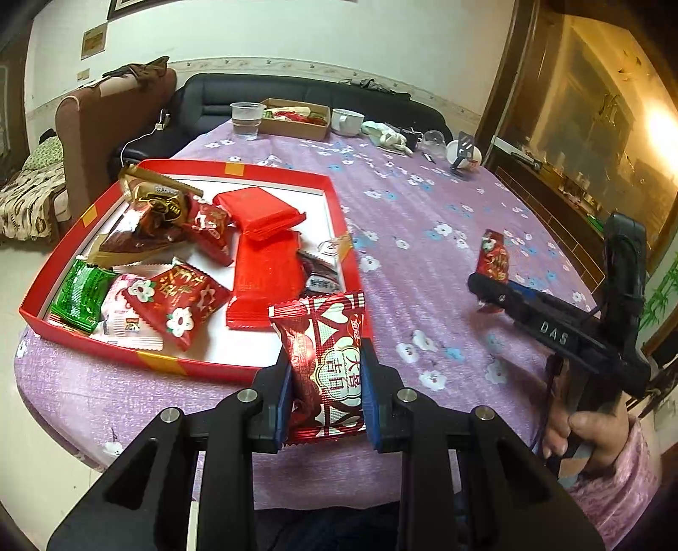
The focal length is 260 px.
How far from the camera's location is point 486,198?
533 millimetres

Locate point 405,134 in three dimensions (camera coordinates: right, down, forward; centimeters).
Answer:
(21.9, -39.8, 62.6)

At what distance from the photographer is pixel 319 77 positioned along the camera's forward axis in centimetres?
138.5

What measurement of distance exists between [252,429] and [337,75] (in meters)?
1.94

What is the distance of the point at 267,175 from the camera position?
0.31m

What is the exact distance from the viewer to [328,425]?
9.9 cm

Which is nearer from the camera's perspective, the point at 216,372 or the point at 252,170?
the point at 216,372

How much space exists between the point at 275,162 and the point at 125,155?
1102 mm

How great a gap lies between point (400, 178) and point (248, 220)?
0.35 meters

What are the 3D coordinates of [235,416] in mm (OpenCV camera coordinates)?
(-27, 41, 67)

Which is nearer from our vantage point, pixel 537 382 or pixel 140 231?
pixel 140 231

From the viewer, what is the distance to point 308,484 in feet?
0.35

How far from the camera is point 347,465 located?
0.391 feet

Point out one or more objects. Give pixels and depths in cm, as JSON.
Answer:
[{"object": "heart-patterned packet", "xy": [326, 360], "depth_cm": 10.6}]

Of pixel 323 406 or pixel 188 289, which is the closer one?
pixel 323 406

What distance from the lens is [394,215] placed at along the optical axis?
0.35 metres

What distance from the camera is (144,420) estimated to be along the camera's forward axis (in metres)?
0.11

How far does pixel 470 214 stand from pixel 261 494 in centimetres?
50.6
